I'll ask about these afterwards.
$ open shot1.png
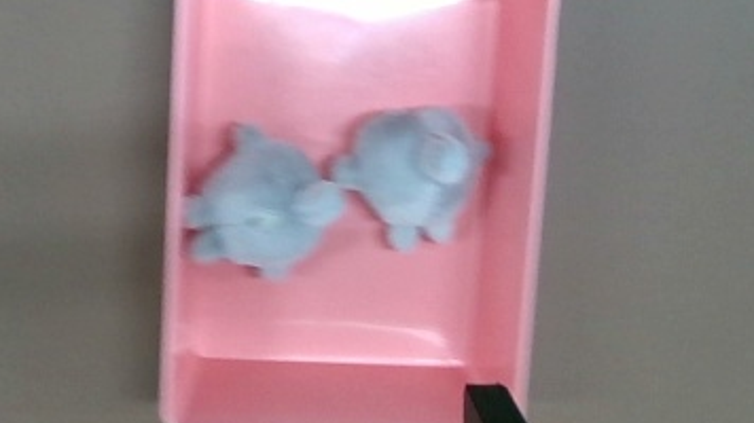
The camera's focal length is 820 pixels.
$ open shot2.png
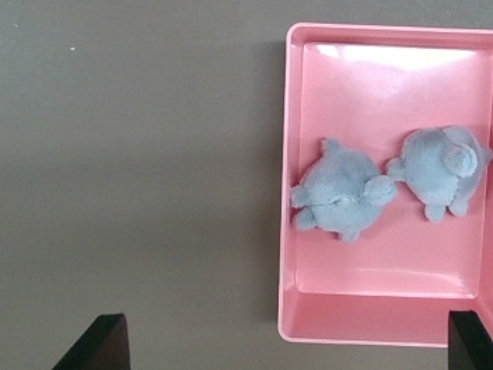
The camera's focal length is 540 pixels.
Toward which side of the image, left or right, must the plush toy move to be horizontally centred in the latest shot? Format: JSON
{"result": "left"}
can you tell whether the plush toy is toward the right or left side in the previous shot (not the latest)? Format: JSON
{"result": "left"}
